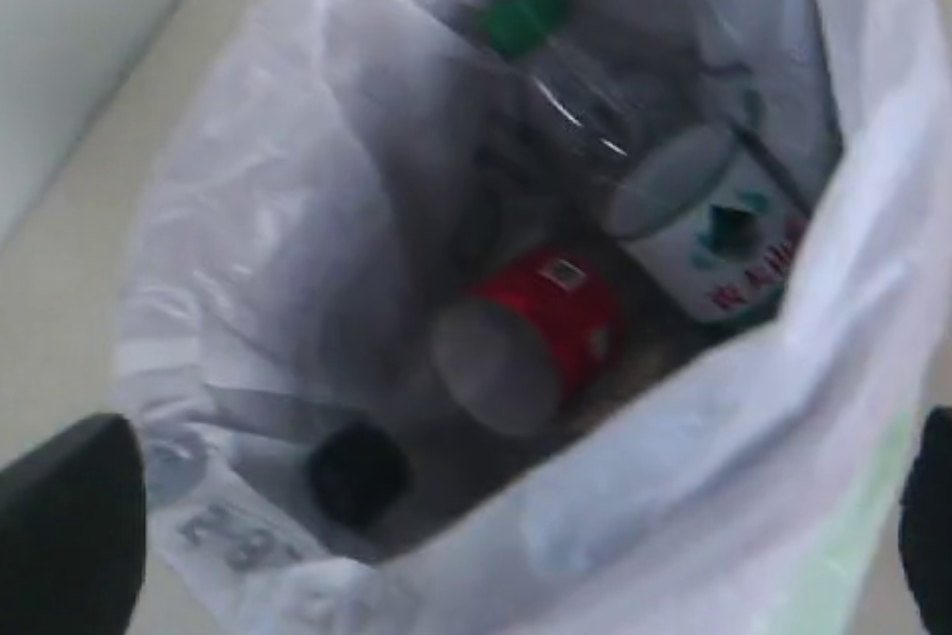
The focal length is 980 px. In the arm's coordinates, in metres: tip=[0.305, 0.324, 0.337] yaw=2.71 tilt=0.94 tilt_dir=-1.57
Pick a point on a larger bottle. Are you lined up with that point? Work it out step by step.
Larger bottle: pixel (583, 104)
Spot straight below the gripper: (781, 584)
Gap right in the image ≈ -0.079 m
Gap up in the image ≈ 0.187 m
Image right, in the arm's axes = (cos(yaw), sin(yaw)) = (cos(2.71), sin(2.71)) = (-0.908, 0.418)
Image up, in the arm's axes = (-sin(yaw), cos(yaw)) = (-0.418, -0.908)
Move = gap right × image right + gap up × image up = -0.079 × (-0.908, 0.418) + 0.187 × (-0.418, -0.908) = (-0.006, -0.203) m
Goal = tip + move = (0.305, 0.324) + (-0.006, -0.203) = (0.299, 0.121) m
Length of the move = √((-0.006)² + (-0.203)²) = 0.203 m
Lined up (within 0.02 m)? 0.203 ≥ 0.02, so no
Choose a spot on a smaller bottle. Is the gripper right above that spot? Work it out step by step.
Smaller bottle: pixel (699, 208)
Spot straight below the gripper: (781, 584)
Gap right in the image ≈ -0.041 m
Gap up in the image ≈ 0.141 m
Image right, in the arm's axes = (cos(yaw), sin(yaw)) = (cos(2.71), sin(2.71)) = (-0.908, 0.418)
Image up, in the arm's axes = (-sin(yaw), cos(yaw)) = (-0.418, -0.908)
Move = gap right × image right + gap up × image up = -0.041 × (-0.908, 0.418) + 0.141 × (-0.418, -0.908) = (-0.022, -0.145) m
Goal = tip + move = (0.305, 0.324) + (-0.022, -0.145) = (0.283, 0.179) m
Length of the move = √((-0.022)² + (-0.145)²) = 0.147 m
Lined up (within 0.02 m)? 0.147 ≥ 0.02, so no
